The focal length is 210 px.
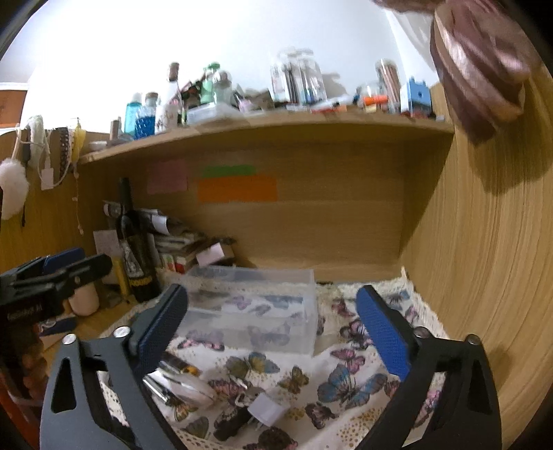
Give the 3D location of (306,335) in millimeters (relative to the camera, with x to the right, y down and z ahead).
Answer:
(49, 149, 272)

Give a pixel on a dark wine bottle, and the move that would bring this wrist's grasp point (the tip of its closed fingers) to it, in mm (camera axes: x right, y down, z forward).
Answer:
[135, 249], offset (-292, 6, 261)

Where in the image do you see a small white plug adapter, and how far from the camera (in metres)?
(266,412), 0.168 metres

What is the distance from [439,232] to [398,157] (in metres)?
0.222

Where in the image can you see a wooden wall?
[484, 277]

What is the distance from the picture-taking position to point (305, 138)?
1.224ft

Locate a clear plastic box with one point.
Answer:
(252,308)

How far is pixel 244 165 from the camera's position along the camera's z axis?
1.618 ft

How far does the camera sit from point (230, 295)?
1.510 feet

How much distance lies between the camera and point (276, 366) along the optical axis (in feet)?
0.861

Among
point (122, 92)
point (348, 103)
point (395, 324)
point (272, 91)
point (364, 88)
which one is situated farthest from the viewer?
point (122, 92)

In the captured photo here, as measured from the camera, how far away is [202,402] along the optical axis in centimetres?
18.1

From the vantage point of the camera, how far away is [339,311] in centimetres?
37.7

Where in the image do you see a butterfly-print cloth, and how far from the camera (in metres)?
[311,377], 0.238 metres

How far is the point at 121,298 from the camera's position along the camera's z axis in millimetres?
430

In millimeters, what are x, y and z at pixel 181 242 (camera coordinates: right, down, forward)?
(-205, 28, 457)

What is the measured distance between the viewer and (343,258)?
509mm

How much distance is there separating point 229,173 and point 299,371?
17.47 inches

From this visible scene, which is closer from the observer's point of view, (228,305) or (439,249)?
(439,249)

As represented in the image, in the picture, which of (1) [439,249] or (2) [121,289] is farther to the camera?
(2) [121,289]

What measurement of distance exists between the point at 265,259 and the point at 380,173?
35.6 cm

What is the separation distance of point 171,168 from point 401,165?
0.590 m
